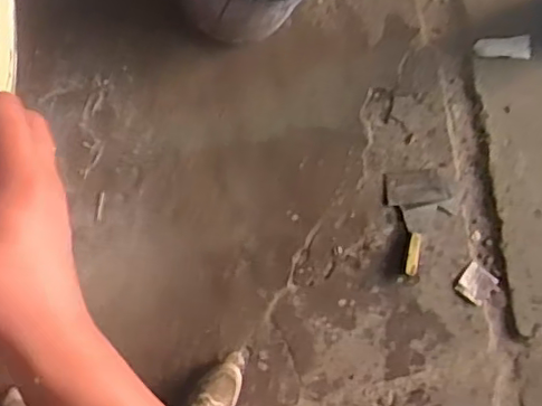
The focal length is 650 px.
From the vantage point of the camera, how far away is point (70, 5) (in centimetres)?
135.3

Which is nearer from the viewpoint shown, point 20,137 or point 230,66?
point 20,137

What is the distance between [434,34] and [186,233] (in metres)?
0.72

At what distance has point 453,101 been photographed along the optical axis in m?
1.55

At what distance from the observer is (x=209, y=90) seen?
55.42 inches

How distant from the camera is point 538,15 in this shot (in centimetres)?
153.8

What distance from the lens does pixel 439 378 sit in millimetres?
1623

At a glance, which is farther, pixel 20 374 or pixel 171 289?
pixel 171 289

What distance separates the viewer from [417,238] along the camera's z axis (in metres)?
1.56

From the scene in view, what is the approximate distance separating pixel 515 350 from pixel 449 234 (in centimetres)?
34.3

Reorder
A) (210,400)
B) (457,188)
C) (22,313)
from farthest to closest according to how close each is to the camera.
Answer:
(457,188), (210,400), (22,313)

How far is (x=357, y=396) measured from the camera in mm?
1584

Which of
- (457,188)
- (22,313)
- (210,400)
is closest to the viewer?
(22,313)

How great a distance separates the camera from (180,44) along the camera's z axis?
1.37 metres

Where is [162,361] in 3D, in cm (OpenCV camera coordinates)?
(-24.7, 36.1, 144.6)

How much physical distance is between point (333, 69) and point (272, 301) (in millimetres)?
539

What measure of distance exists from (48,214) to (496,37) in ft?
4.69

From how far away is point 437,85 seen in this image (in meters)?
1.55

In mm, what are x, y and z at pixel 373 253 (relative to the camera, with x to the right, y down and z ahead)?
(235, 118, 1532)

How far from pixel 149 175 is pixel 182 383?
47.3cm

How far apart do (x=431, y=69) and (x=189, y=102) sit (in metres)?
0.56

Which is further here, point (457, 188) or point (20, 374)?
point (457, 188)

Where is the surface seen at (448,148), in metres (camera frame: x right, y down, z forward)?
(0.404, -0.123, 1.556)
